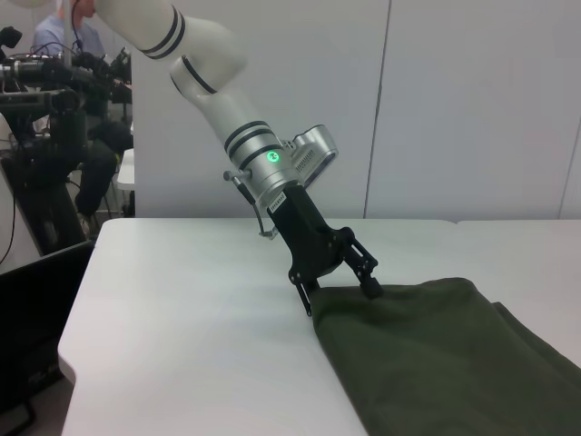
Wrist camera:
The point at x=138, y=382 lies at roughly 48.1 centimetres from the camera.
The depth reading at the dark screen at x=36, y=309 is 70.8 centimetres.
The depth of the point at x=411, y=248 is 85.1 centimetres.
